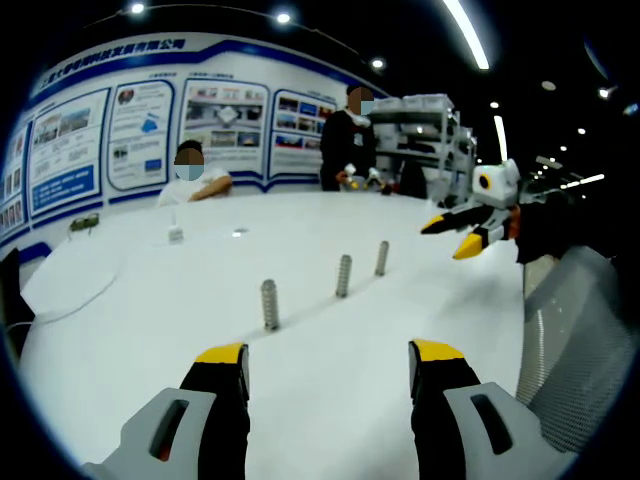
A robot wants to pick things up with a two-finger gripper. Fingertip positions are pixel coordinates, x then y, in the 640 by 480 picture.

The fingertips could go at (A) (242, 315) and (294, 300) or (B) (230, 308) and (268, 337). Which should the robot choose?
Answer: A

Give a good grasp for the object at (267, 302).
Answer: [[255, 299], [286, 318]]

